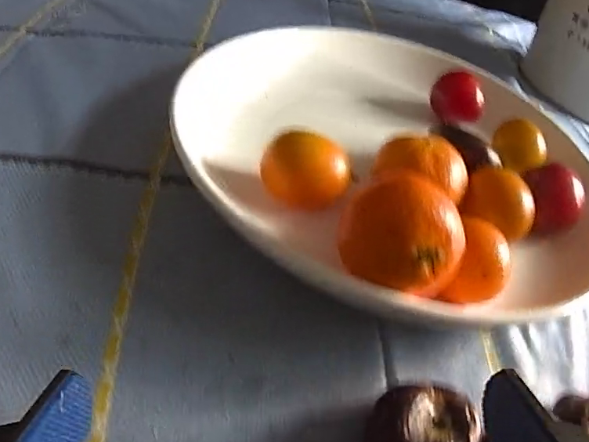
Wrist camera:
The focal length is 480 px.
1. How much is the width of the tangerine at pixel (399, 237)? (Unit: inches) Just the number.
1.7
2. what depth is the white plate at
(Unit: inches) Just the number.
12.7
